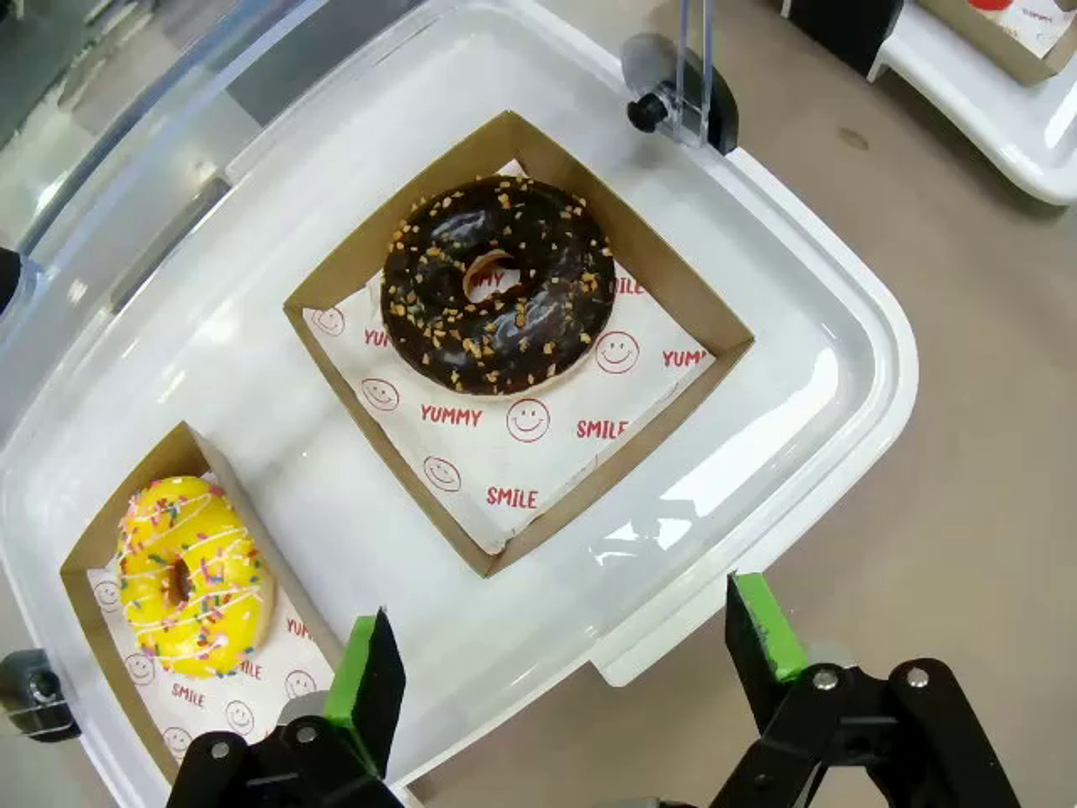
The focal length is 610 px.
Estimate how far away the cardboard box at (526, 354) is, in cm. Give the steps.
True size ≈ 14.7 cm
Edge pixels: (391, 199), (628, 470)
Size in the image = sqrt((628 - 391)^2 + (470 - 199)^2) = 360 px
Distance from the camera = focal length * true size / size in the image = 610 * 14.7 / 360 = 24.9 cm
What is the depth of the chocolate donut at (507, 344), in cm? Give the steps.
True size ≈ 8.9 cm
Edge pixels: (382, 284), (615, 284)
Size in the image = 615 - 382 = 233 px
Distance from the camera = focal length * true size / size in the image = 610 * 8.9 / 233 = 23.3 cm
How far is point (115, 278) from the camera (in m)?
0.274
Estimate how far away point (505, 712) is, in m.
0.215
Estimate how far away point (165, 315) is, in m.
0.287
